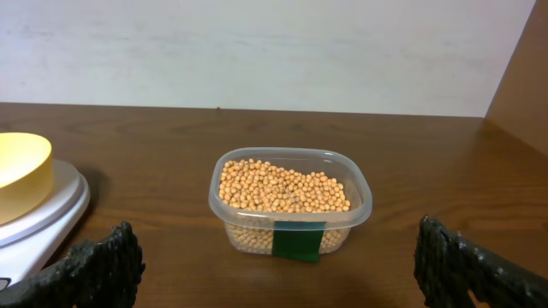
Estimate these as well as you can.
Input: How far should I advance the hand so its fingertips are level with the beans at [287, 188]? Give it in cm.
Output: 18.8
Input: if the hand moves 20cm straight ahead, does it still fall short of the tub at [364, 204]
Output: no
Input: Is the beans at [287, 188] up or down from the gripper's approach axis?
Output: down
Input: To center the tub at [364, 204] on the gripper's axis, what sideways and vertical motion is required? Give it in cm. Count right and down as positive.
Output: [+8.5, +7.9]
